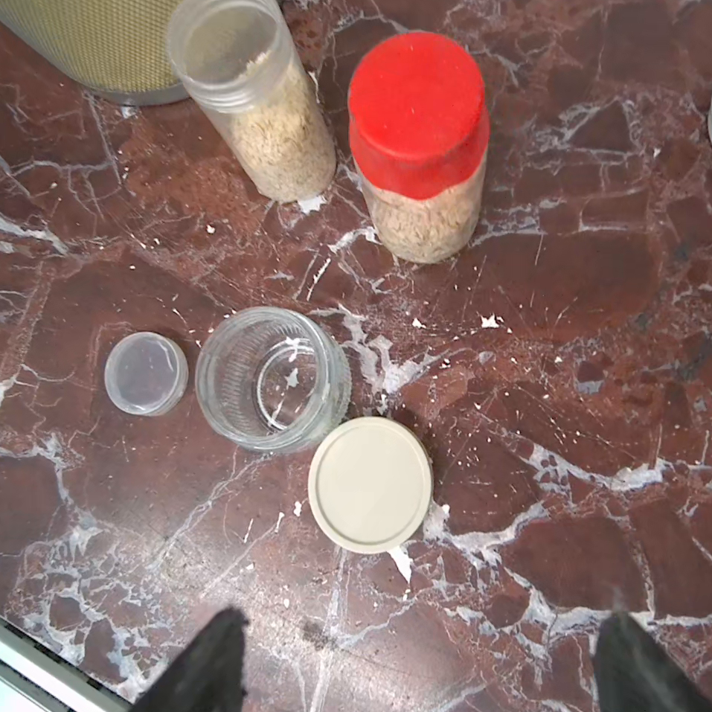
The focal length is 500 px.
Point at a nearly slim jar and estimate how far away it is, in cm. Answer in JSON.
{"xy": [271, 99], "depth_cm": 27.6}
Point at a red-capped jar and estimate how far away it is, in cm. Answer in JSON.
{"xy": [415, 90], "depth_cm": 23.7}
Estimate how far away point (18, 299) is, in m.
0.384
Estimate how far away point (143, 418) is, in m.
0.360
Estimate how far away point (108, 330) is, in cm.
37.3
